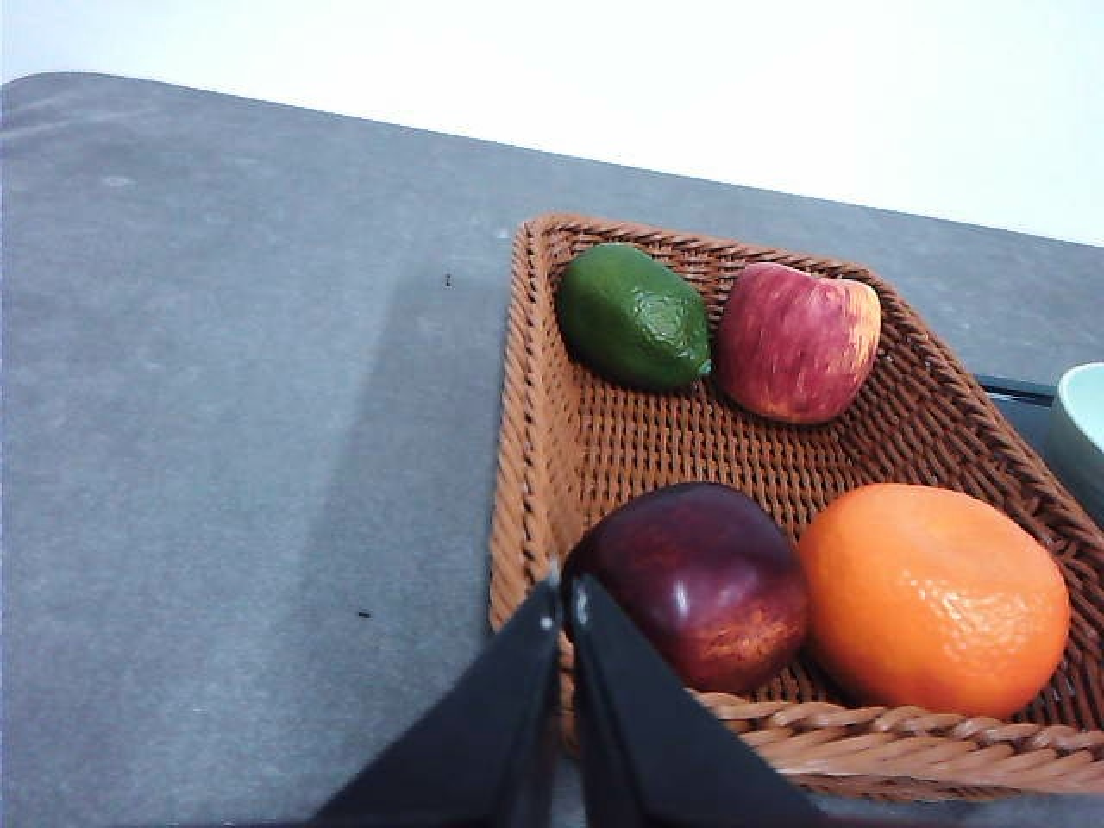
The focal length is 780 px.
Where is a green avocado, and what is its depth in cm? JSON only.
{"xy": [632, 316], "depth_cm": 34.7}
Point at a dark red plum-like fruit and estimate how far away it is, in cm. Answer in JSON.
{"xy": [699, 583], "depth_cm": 20.1}
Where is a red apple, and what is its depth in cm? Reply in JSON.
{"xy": [796, 340], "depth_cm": 33.4}
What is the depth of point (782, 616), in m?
0.21
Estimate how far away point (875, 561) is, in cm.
22.4
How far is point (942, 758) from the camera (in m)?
0.17
